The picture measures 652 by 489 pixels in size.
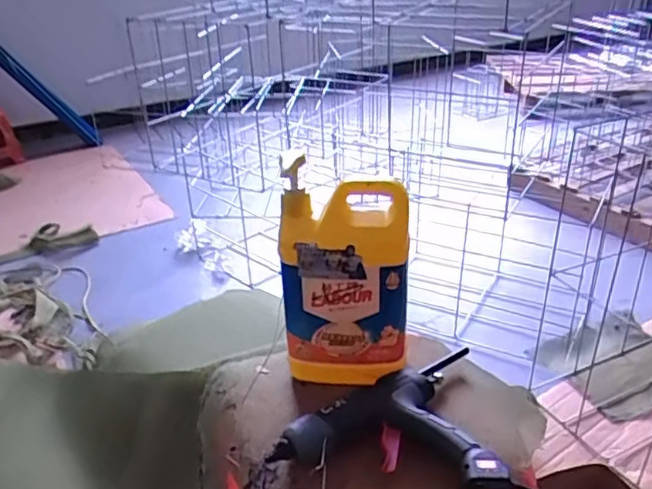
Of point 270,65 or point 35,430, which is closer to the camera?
point 35,430

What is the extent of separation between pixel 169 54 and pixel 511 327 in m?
1.14

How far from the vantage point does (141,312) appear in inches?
75.95

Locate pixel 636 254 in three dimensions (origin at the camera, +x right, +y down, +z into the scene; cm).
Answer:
(84.5, 2.6, 161.1)

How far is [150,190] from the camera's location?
2521mm

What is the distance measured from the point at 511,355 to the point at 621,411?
1.243 ft

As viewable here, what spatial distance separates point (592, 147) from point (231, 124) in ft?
4.74

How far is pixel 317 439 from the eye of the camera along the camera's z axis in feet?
1.94

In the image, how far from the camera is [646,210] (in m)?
2.06

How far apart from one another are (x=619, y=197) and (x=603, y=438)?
49.83 inches

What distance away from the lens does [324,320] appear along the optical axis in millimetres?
671

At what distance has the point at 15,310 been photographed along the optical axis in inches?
68.89

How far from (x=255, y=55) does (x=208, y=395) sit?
1570 millimetres

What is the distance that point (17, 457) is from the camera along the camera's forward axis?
46.15 inches

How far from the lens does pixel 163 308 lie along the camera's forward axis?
75.28 inches

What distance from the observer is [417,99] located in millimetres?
2306

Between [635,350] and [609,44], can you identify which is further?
[609,44]

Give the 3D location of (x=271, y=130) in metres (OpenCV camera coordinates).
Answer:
(-0.183, -0.380, 2.005)

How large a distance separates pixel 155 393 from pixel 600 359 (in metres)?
0.96

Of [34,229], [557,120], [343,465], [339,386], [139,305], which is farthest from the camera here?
[557,120]

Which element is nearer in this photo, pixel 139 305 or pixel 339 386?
pixel 339 386

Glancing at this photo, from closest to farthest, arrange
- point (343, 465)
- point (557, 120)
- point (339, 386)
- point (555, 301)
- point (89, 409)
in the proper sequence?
point (343, 465) < point (339, 386) < point (89, 409) < point (555, 301) < point (557, 120)

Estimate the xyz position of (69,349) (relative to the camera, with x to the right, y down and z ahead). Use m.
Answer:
(-0.666, 0.271, 1.550)
